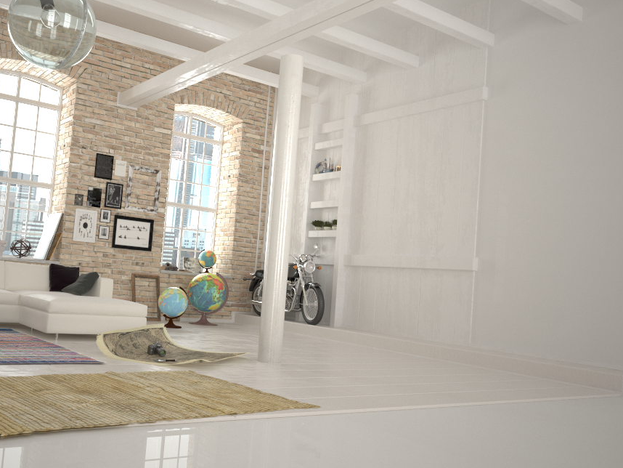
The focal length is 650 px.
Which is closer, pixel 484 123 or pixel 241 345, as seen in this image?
pixel 241 345

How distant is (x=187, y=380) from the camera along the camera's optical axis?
15.7 feet

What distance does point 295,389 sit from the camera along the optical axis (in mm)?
4930

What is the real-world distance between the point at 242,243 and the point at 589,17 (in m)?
6.52

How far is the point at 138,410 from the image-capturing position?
3592 millimetres

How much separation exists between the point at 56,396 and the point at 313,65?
7257 mm

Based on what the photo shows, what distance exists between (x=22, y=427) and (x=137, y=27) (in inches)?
345

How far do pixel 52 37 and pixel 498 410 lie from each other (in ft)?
13.2

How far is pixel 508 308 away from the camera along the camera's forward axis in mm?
8271

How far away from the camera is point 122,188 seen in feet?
33.9

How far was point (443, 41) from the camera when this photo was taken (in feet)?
31.1

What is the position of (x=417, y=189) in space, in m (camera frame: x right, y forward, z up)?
(1.49, 9.54, 0.64)

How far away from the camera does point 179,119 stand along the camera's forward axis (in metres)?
11.8

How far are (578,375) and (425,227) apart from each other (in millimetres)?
3069

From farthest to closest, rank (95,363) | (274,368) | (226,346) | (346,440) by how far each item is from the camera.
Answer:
(226,346)
(274,368)
(95,363)
(346,440)

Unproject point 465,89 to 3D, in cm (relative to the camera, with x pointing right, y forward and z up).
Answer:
(205, 910, 196)

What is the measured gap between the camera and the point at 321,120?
37.2 feet

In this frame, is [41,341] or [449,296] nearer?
[41,341]

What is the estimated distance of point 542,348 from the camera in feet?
25.9

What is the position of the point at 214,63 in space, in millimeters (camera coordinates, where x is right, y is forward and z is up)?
(-1229, 8137, 2160)

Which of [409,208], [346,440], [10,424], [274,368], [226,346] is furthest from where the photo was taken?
[409,208]

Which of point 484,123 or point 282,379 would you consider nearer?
point 282,379

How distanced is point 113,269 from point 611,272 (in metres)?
6.99
